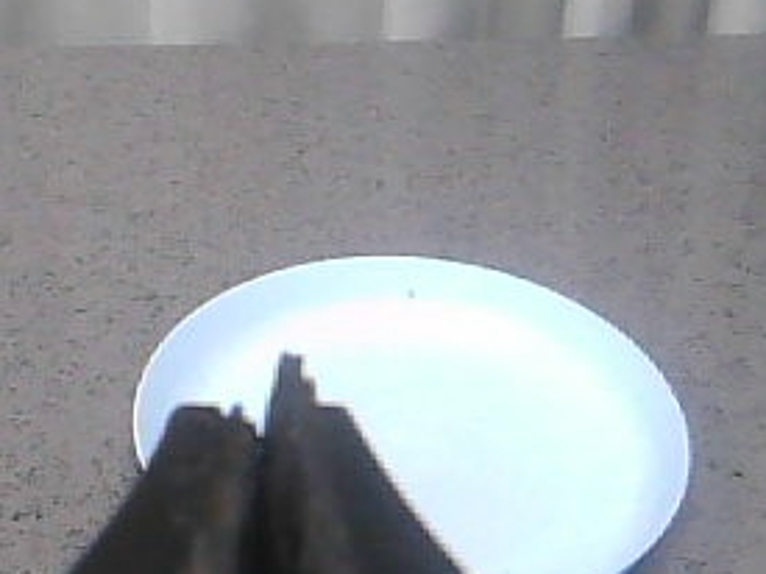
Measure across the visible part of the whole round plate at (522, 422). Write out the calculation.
Physical size ≈ 18.1 cm
Edges: (197, 311), (673, 516)
Size in pixels = √((673 - 197)² + (516 - 311)²) = 518 px
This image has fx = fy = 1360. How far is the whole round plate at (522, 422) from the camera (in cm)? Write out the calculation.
Distance = focal length × physical size / size in pixels = 1360 × 18.1 / 518 = 47.5 cm
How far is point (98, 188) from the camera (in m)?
0.626
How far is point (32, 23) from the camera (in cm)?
77.5
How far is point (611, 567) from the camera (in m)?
0.405
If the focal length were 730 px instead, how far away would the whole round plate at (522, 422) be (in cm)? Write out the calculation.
Distance = focal length × physical size / size in pixels = 730 × 18.1 / 518 = 25.5 cm
